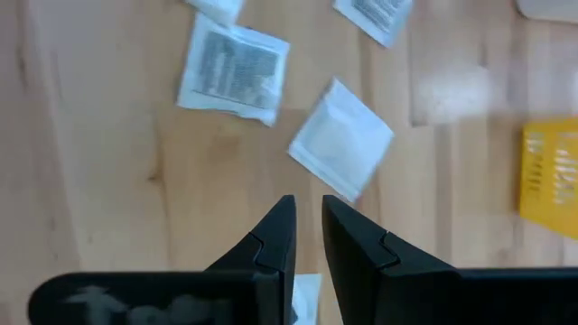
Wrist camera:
pixel 256,88 distance from viewpoint: 7 inches
pixel 200,116 depth estimate: 6 inches
pixel 391,158 vs pixel 73,134 depth delta: 3 inches
measured depth of pixel 274,39: 7 inches
pixel 391,158 → pixel 274,39 length: 5 inches
pixel 157,138 z distance from camera: 6 inches
